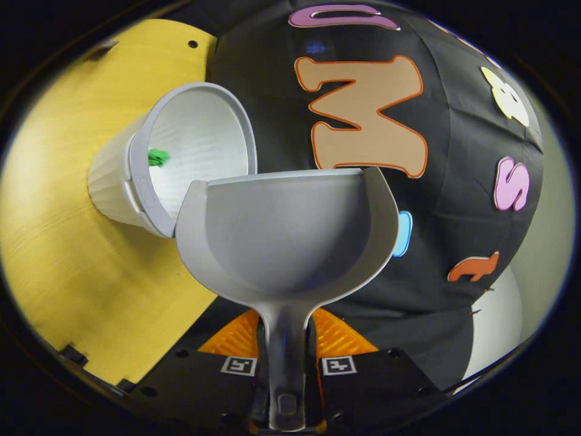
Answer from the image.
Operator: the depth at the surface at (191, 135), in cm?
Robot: Its depth is about 28 cm.
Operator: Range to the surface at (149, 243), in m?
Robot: Approximately 0.35 m.
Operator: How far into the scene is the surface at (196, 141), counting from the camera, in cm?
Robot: 29 cm, roughly.
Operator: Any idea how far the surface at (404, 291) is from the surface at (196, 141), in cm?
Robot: About 85 cm apart.
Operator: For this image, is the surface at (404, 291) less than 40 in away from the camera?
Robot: Yes
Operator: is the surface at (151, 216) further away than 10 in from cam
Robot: No
